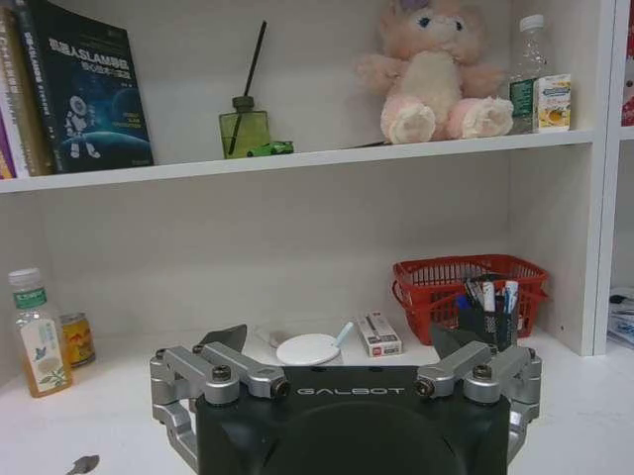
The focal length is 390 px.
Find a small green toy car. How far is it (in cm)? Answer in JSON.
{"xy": [275, 147], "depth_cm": 58.5}
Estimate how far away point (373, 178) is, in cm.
78.2
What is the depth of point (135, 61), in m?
0.734
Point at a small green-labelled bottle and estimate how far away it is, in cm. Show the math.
Position in the image: (248, 123)
Edges: (221, 129), (267, 123)
Apparent span = √((267 - 221)² + (129 - 123)²) = 46 px
True span ≈ 8.7 cm
Distance from the camera = focal length × true span / apparent span = 390 × 8.7 / 46 = 73.8 cm
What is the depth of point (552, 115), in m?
0.563
